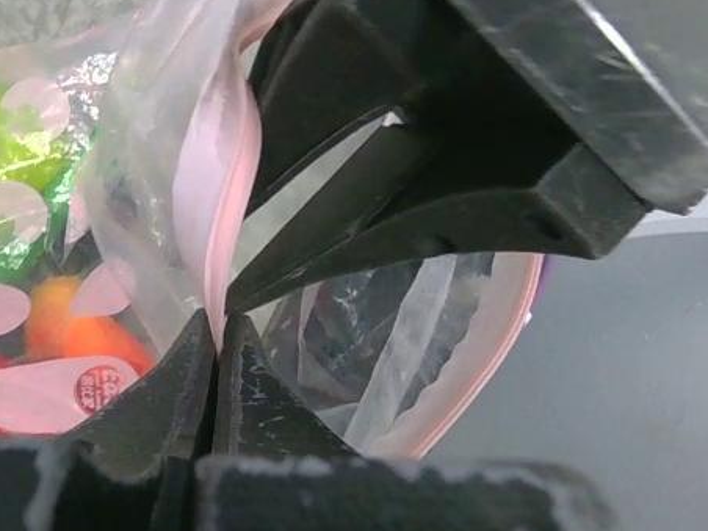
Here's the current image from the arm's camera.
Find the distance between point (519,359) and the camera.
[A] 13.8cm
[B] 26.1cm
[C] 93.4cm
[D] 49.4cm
[D] 49.4cm
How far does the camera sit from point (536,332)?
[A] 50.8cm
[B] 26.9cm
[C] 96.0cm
[A] 50.8cm
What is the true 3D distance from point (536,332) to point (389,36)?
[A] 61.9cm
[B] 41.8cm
[B] 41.8cm
